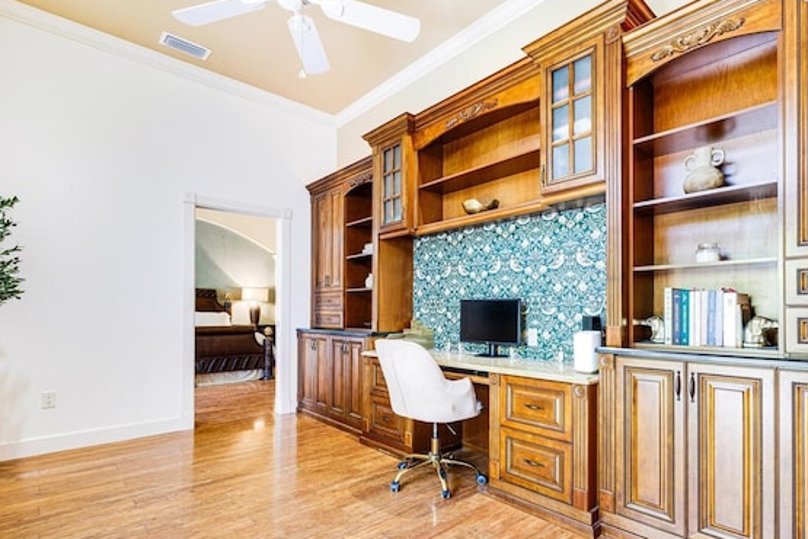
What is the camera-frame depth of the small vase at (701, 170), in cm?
220.5
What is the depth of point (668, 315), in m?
2.237
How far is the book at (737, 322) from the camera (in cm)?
204.3
